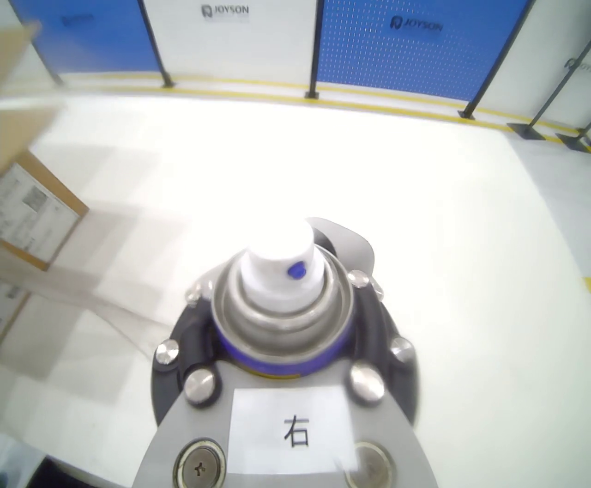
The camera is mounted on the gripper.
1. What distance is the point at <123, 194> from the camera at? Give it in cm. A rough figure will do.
33
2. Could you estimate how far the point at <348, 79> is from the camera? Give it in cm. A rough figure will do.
200
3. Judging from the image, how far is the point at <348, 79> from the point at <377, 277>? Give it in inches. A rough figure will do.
92
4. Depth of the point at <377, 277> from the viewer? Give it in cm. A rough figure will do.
27
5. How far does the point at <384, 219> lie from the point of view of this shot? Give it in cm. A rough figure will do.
31
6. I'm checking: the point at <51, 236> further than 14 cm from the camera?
Yep.
